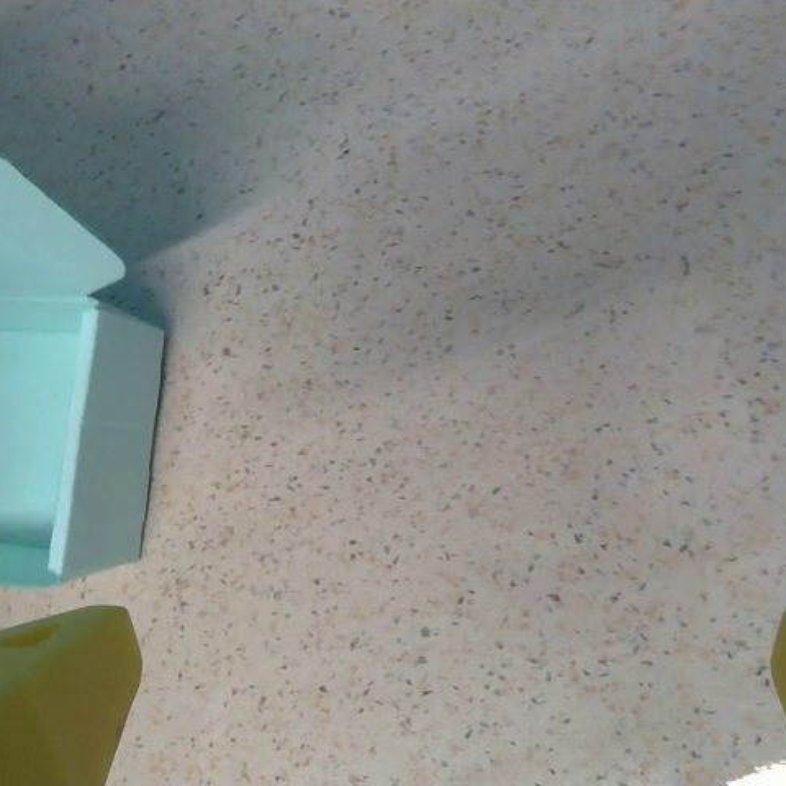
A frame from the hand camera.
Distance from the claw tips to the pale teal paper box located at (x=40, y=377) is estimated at 28 cm.
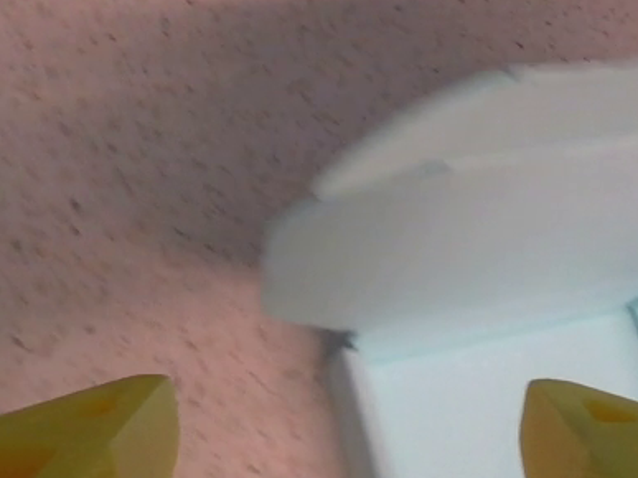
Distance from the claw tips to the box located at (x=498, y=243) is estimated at 11 cm.
